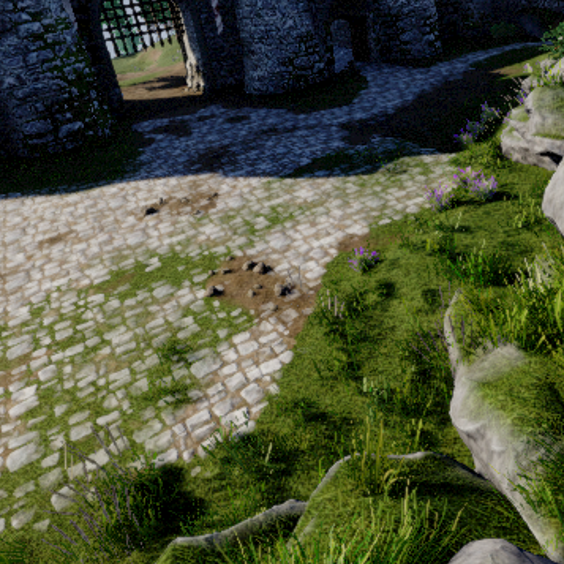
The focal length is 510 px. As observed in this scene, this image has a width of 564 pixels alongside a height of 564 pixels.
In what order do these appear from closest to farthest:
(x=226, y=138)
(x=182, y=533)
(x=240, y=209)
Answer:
(x=182, y=533)
(x=240, y=209)
(x=226, y=138)

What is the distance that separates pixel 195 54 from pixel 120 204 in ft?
55.3

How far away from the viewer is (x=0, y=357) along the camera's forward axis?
10.6 meters

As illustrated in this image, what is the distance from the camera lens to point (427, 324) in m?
8.57

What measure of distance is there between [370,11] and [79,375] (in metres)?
24.8

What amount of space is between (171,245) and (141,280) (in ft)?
4.63

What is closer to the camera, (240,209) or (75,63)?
(240,209)

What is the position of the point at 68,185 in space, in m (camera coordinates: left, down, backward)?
(7.29, -3.50, -18.18)

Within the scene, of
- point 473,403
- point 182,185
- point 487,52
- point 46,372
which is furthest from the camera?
point 487,52

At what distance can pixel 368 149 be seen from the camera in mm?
15887

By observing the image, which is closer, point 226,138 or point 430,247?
point 430,247

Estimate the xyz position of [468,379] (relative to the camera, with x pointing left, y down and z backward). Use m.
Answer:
(-2.34, 1.17, -6.35)

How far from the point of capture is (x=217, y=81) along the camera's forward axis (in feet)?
91.1

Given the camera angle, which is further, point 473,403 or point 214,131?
point 214,131

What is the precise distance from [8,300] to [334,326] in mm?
7519

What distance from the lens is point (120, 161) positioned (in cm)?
1995

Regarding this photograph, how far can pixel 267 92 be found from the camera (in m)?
25.3

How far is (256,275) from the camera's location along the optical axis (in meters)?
11.2

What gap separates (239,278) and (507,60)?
2100 centimetres

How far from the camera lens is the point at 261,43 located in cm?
2415

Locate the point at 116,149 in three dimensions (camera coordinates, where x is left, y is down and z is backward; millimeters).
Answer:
(6833, -5684, -21394)

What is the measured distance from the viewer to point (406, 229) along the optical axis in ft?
37.4

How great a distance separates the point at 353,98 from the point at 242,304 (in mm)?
15245
